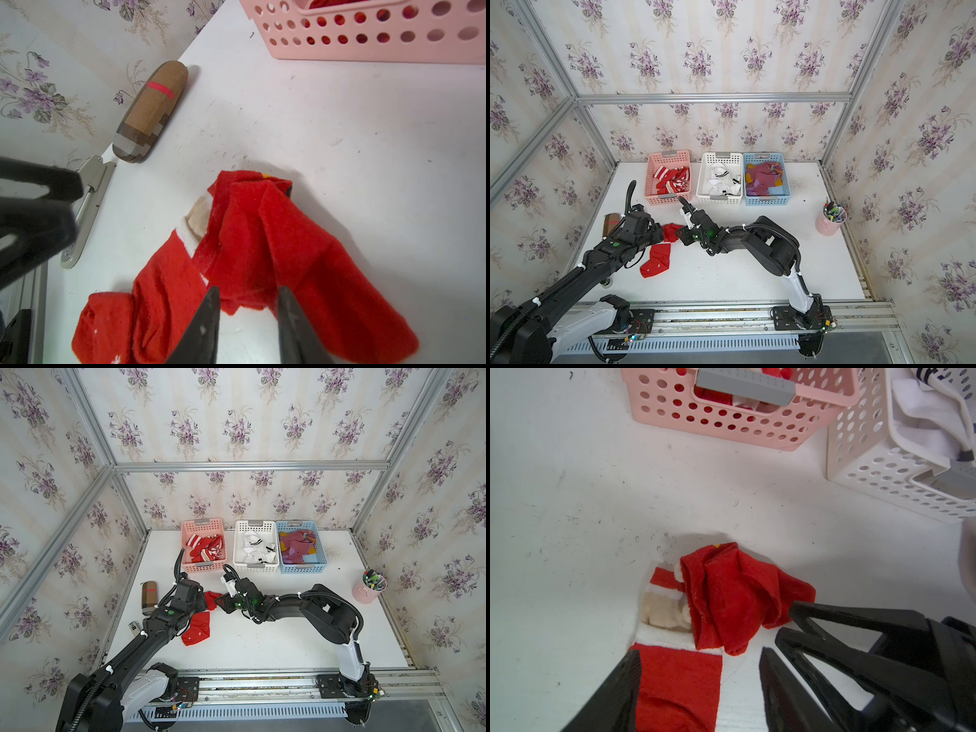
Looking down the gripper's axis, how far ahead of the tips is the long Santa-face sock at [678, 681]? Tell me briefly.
0.045 metres more.
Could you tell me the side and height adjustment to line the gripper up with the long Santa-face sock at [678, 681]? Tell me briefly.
Just 0.019 metres left and 0.089 metres down.
